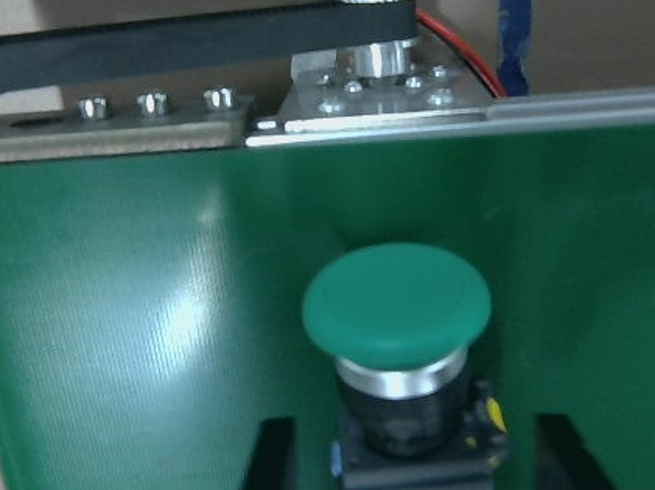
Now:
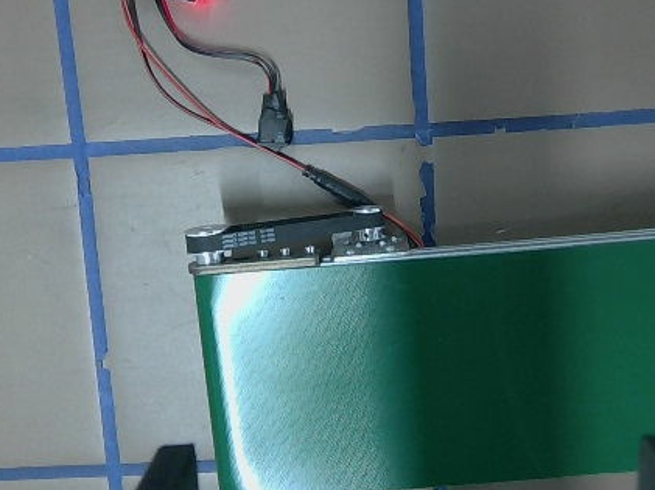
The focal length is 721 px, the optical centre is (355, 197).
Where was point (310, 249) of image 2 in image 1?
[221, 98]
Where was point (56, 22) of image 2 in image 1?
out of view
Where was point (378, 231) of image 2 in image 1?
[404, 51]
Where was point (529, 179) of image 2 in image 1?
out of view
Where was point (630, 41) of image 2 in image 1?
out of view
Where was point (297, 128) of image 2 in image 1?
out of view
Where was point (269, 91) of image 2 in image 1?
out of view
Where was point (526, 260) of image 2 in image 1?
out of view
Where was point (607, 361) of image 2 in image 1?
out of view
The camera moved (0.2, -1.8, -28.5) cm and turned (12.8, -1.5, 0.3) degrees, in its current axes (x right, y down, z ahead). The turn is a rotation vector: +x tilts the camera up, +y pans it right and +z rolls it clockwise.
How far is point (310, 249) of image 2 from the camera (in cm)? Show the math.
Same point in image 1: (221, 98)
Lens distortion: small
Corrected for the turn = (221, 98) rotated by (-12.8, 1.5, -0.3) degrees = (241, 261)
Parallax in x = 241 - 310 = -69 px
Pixels from centre = 241 - 355 = -114 px
Depth = (focal length · move right - pixels from centre · move ahead) / parallax = (721 · 0.2 - (-114) · (-28.5)) / (-69) = (144.2 - 3249) / (-69) = -3104.8 / (-69) = 45.0 cm
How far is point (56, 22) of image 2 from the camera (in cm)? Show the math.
Same point in image 1: out of view, so can't triangulate
Depth by eye ≈ 49.3 cm
